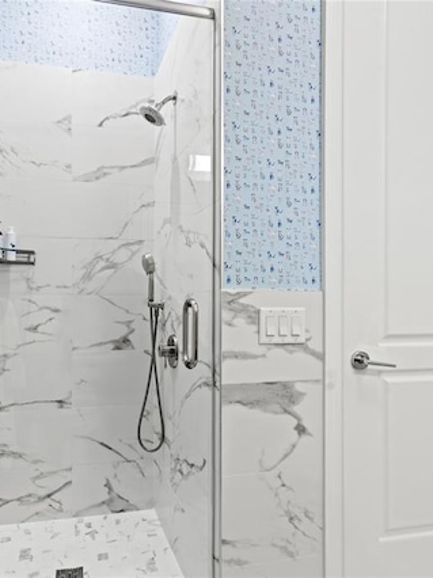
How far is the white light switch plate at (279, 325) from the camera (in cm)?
136.9
